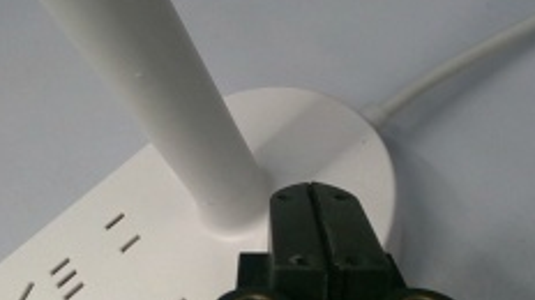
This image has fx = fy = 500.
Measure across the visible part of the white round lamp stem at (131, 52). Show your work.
True span ~ 2.0 cm
Edge pixels: (102, 74), (179, 16)
Span in pixels = sqrt((179 - 102)**2 + (74 - 16)**2) = 96 px
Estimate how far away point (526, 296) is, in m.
0.153
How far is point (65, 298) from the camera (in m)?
0.166
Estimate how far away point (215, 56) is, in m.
0.258
